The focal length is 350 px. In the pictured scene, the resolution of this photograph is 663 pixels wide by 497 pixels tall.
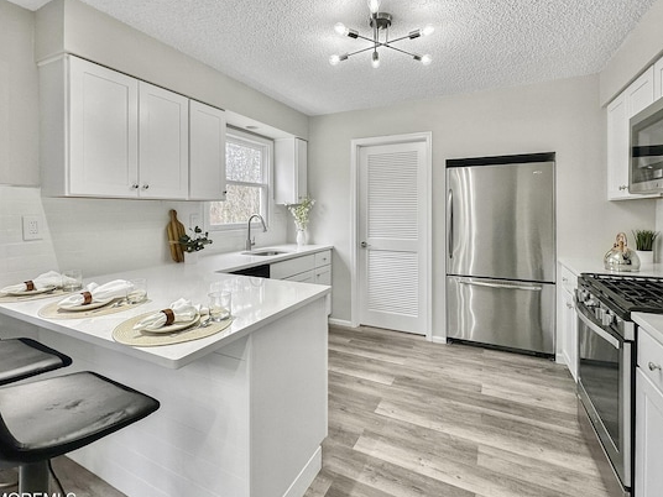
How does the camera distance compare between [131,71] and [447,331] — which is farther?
[447,331]

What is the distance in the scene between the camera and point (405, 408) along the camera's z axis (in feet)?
7.73

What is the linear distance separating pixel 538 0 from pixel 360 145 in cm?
219

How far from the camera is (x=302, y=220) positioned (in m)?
4.03

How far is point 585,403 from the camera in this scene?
6.33 feet

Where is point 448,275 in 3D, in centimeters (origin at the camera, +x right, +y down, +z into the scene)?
(117, 26, 346)

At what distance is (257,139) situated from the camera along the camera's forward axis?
379 cm

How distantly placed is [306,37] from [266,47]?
32 centimetres

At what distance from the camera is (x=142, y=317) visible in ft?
4.38

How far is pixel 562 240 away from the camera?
3.01 m

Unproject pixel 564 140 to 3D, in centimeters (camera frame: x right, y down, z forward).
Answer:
(205, -96, 296)

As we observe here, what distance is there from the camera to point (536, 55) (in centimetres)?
246

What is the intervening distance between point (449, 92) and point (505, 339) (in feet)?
7.88

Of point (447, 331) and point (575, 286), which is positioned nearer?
point (575, 286)

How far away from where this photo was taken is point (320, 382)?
1773mm

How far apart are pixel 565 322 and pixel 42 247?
3.65 metres

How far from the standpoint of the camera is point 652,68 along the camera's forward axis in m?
1.98

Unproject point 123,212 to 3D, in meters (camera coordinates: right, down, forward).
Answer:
(-1.46, -0.26, 2.41)

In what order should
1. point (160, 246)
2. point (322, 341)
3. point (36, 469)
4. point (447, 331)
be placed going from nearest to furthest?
point (36, 469) < point (322, 341) < point (160, 246) < point (447, 331)

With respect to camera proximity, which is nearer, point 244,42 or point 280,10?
point 280,10

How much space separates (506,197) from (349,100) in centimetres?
181

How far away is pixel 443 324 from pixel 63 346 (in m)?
3.07

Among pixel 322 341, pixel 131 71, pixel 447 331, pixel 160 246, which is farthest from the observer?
pixel 447 331
